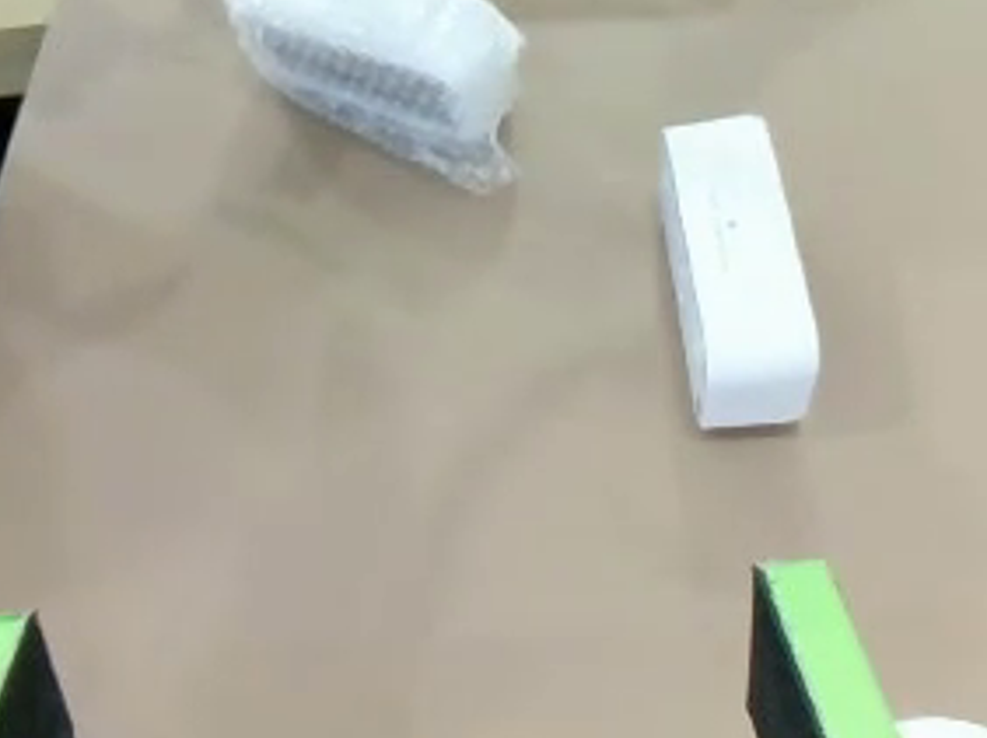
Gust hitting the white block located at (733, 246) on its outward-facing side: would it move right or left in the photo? left
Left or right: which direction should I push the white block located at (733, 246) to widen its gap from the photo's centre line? right
